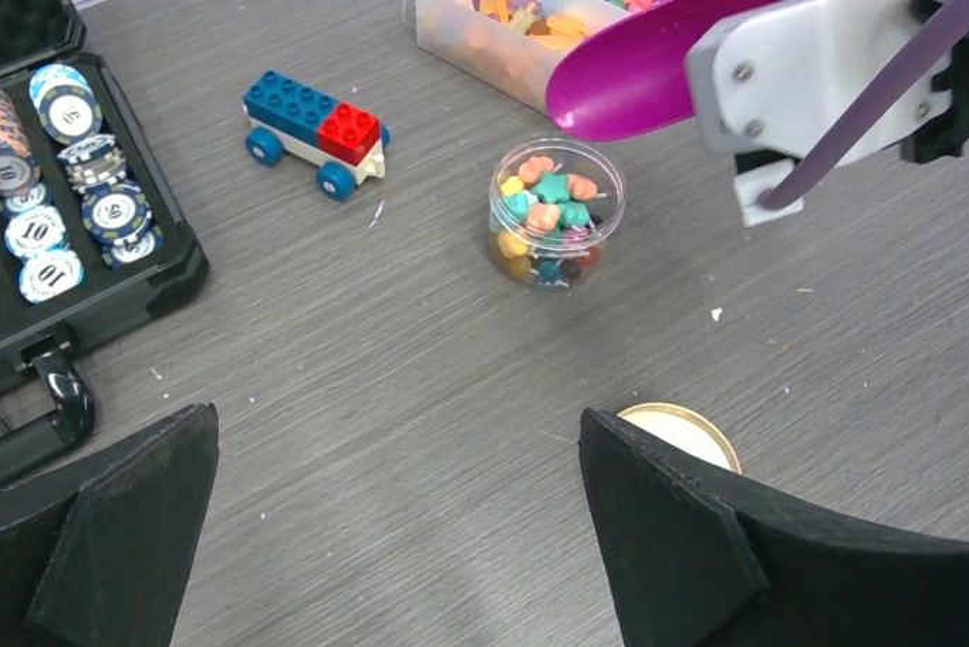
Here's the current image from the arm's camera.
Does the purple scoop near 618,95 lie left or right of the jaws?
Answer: right
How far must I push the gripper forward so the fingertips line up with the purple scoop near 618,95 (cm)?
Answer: 22.5 centimetres
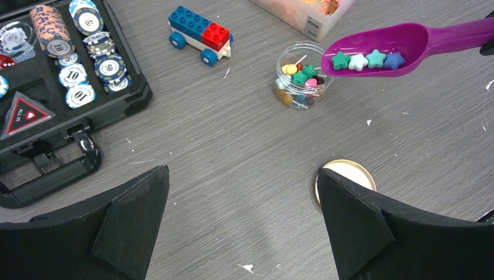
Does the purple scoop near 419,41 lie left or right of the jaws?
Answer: right
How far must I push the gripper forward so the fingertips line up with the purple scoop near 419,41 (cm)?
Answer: 17.8 centimetres
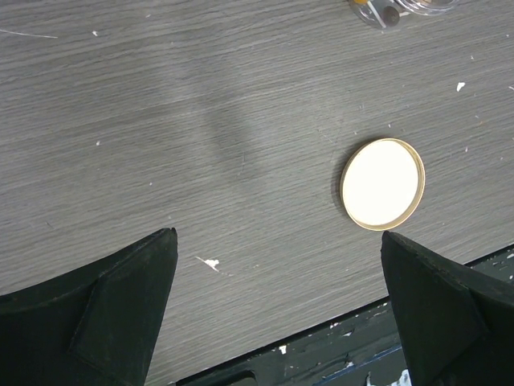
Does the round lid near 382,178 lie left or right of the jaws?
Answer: right
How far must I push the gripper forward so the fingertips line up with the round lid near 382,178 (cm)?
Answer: 13.5 centimetres
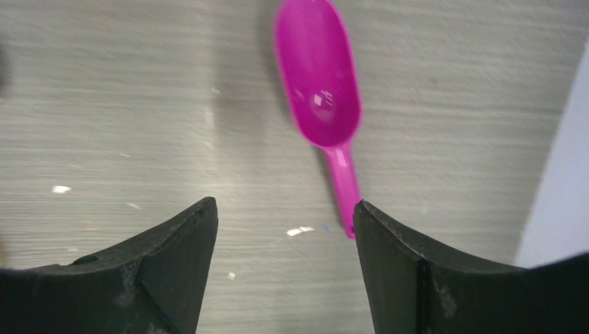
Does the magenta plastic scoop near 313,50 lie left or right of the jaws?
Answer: right
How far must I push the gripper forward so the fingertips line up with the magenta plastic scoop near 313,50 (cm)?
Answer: 14.3 centimetres
